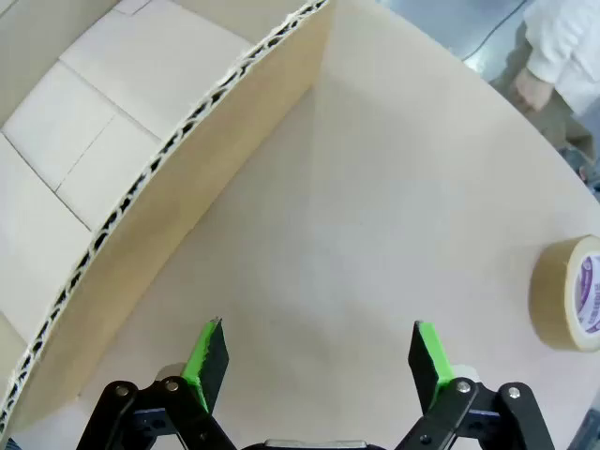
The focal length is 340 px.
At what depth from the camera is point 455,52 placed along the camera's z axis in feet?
4.63

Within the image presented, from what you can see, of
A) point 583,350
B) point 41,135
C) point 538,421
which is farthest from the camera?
point 41,135

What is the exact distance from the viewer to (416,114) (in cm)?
28.8

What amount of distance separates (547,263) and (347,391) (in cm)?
22.1

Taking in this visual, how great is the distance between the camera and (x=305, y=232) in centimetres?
25.9

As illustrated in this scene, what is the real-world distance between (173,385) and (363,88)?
280 millimetres

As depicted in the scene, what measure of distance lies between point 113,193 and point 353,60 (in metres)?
0.24

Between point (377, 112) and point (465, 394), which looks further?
point (377, 112)

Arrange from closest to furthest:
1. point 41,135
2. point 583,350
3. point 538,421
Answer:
1. point 538,421
2. point 583,350
3. point 41,135

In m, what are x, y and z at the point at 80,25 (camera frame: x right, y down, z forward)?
(-0.232, -0.218, 0.256)

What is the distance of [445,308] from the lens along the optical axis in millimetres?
262

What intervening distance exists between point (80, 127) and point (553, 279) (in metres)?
0.45

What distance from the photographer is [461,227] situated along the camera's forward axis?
27.5 centimetres

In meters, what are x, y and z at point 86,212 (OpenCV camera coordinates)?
(-0.176, -0.016, 0.242)

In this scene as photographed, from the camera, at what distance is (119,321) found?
214 mm

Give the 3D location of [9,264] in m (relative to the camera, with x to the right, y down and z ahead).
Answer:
(-0.262, 0.029, 0.224)

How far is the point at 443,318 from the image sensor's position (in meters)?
0.26

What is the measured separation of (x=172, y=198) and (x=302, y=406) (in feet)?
0.59

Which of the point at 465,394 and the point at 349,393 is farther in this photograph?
the point at 349,393

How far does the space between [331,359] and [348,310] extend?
0.04 meters

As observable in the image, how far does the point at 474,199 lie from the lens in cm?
28.1

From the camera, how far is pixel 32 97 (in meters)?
0.25

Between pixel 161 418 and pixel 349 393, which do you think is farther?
pixel 349 393
